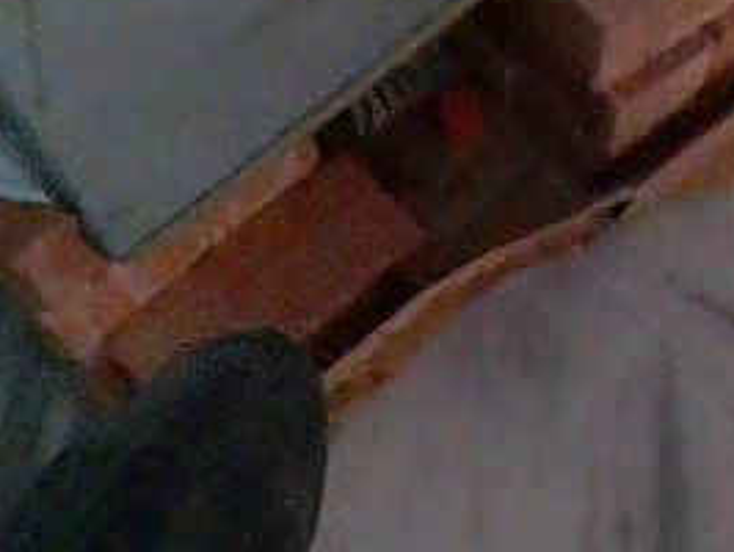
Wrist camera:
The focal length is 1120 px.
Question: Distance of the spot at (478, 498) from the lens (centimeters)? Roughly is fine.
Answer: About 73 centimeters.

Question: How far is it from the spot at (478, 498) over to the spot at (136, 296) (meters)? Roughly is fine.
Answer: They're about 0.25 meters apart.

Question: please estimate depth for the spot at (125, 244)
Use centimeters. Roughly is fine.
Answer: It's 58 centimeters away.

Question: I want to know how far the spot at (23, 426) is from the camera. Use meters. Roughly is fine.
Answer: 0.79 meters.

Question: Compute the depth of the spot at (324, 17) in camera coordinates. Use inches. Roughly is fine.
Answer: Close to 22 inches.

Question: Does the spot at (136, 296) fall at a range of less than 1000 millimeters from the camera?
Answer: Yes

